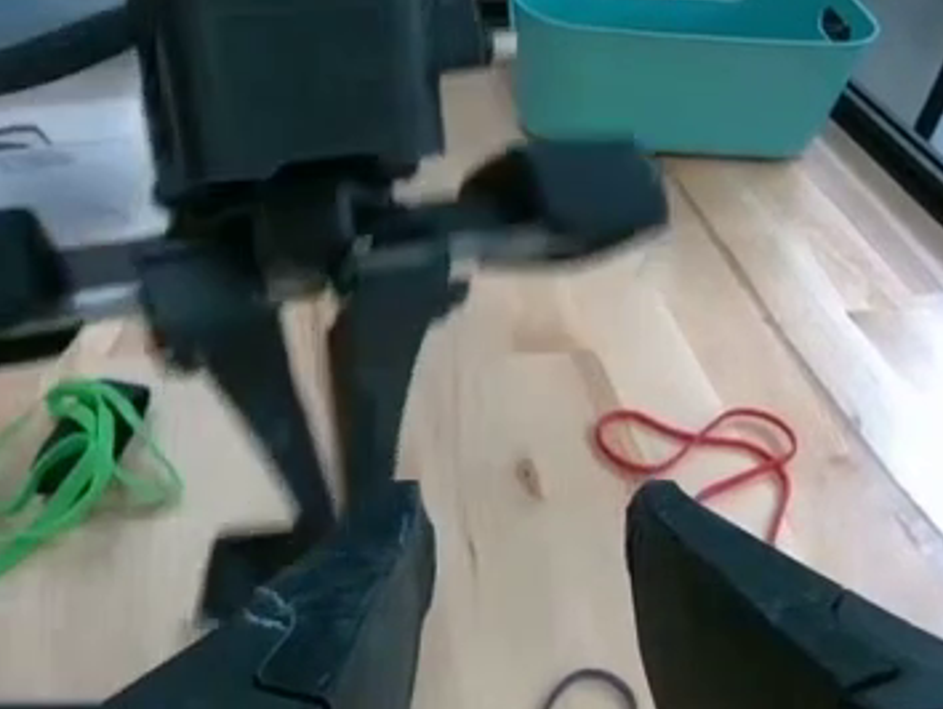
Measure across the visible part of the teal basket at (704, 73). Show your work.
Physical span: about 18.3 cm
Opposite edges: (517, 40), (854, 64)
Apparent span = sqrt((854 - 517)^2 + (64 - 40)^2) = 338 px
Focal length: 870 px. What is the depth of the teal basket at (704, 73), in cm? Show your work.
Distance from the camera = focal length * physical span / apparent span = 870 * 18.3 / 338 = 47.1 cm
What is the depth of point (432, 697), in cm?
26.3
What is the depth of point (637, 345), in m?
0.388
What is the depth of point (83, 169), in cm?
36.4
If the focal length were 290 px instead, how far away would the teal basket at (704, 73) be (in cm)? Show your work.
Distance from the camera = focal length * physical span / apparent span = 290 * 18.3 / 338 = 15.7 cm
